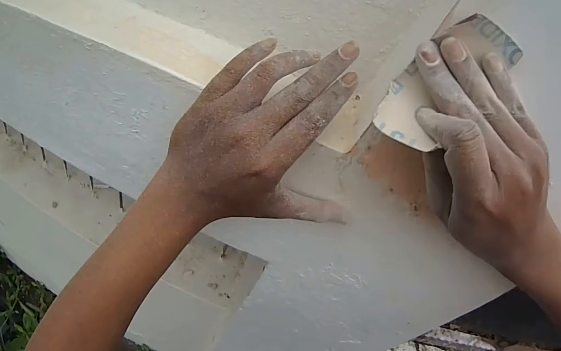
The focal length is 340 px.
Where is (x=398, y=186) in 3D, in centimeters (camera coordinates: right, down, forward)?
(8.2, 0.8, 22.5)

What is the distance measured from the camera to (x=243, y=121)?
197 millimetres

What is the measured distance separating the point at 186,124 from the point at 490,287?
12.85 inches

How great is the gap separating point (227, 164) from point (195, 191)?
3.6 cm

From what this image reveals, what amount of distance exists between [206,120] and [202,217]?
0.07 m

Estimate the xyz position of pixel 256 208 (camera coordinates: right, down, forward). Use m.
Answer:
(-0.017, 0.023, 0.231)

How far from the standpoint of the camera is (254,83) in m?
0.19

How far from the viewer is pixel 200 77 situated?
0.22 metres

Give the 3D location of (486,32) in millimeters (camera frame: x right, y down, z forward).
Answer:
(102, -73, 136)

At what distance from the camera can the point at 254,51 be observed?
0.20m

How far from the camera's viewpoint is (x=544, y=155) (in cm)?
14.1

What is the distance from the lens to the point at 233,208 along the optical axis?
22.9cm

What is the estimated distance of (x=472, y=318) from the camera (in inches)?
24.16

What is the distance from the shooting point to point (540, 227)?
156 millimetres

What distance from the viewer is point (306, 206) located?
9.50 inches

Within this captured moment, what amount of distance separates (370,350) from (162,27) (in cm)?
48.7
